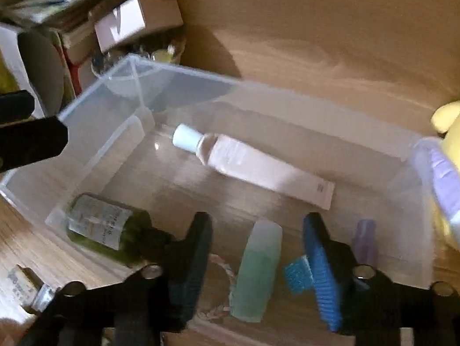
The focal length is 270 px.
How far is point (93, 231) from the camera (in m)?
0.15
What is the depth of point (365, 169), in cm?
21.4
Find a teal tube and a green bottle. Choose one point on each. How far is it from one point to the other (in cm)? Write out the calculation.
Teal tube: at (258, 271), depth: about 16.6 cm
Green bottle: at (102, 227), depth: about 14.7 cm
Difference across the image: about 10.3 cm
Depth difference = 16.6 - 14.7 = 1.9 cm
Straight-line distance = sqrt(difference across the image^2 + depth difference^2) = sqrt(10.3^2 + 1.9^2) = 10.5 cm
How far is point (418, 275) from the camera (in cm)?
11.2
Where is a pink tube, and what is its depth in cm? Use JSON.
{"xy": [256, 168], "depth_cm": 22.5}
